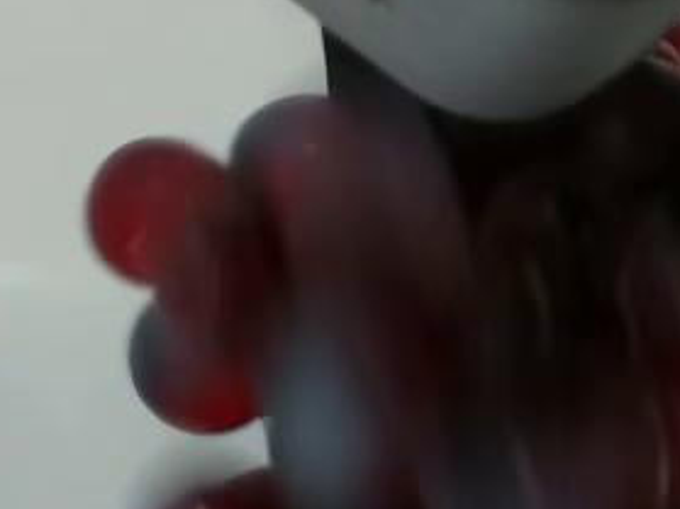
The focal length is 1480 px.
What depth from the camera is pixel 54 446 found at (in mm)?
488

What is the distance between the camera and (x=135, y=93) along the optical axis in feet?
1.582

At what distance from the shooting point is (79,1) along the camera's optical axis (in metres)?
0.490

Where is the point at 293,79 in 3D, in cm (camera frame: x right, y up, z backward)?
(-1.4, 5.5, -46.6)

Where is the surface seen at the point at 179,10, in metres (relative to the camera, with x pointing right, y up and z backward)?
(-0.051, 0.077, -0.478)

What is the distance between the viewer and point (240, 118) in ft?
1.546

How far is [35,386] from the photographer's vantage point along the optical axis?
0.491m

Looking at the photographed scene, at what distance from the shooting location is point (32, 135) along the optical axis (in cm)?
49.4

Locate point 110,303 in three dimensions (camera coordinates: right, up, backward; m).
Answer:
(-0.073, -0.016, -0.483)

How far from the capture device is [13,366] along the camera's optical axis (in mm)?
494

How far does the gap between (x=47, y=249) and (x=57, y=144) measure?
3.4 cm

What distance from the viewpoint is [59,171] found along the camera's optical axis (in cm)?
49.0

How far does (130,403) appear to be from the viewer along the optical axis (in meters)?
0.479
